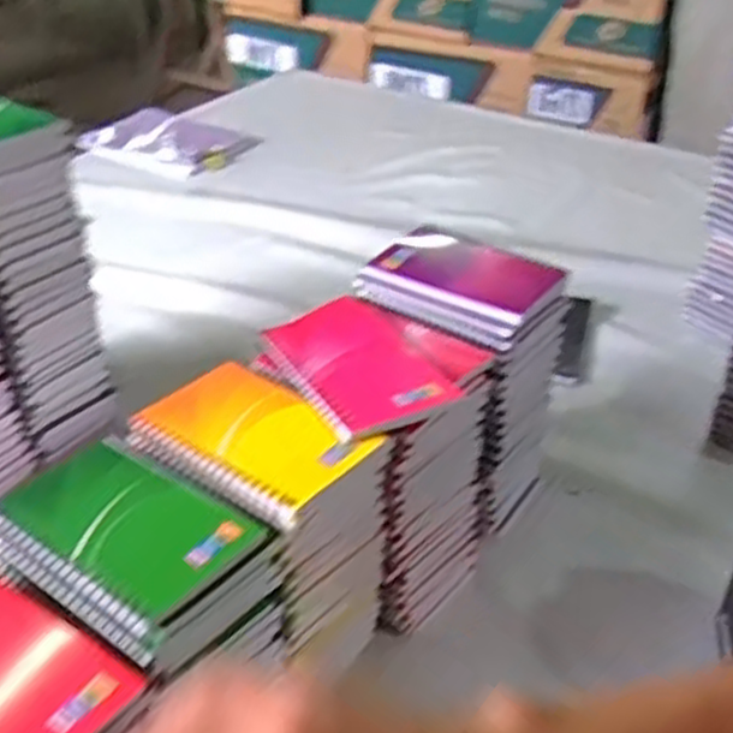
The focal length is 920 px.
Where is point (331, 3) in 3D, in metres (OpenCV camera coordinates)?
(-0.076, -0.787, 2.072)

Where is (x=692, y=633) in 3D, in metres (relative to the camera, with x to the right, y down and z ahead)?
(0.245, 0.200, 0.670)

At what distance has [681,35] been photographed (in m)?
1.70

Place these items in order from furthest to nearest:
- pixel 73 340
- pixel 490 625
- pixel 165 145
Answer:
pixel 165 145, pixel 73 340, pixel 490 625

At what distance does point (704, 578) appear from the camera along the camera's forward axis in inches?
27.71

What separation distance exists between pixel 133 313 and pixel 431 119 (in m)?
0.69

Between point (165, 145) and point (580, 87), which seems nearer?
point (165, 145)

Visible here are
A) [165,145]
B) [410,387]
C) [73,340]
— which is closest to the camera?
[410,387]

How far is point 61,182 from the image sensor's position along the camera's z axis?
73.7 centimetres

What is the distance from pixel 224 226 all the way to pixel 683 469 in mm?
642

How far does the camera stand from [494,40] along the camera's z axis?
1.92 m

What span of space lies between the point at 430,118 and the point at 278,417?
1.04 metres

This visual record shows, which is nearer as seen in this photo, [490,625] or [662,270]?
[490,625]

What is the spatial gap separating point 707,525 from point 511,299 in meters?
0.27

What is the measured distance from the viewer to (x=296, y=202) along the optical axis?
1.23m

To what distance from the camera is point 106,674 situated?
16.07 inches

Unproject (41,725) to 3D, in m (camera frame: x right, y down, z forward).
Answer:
(-0.139, 0.153, 0.387)

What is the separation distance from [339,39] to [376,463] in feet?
5.73

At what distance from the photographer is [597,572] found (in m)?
0.73

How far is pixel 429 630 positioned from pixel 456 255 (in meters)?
0.27

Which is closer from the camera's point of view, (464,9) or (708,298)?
(708,298)

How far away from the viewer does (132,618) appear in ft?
1.39

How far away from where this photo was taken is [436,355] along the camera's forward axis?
22.94 inches
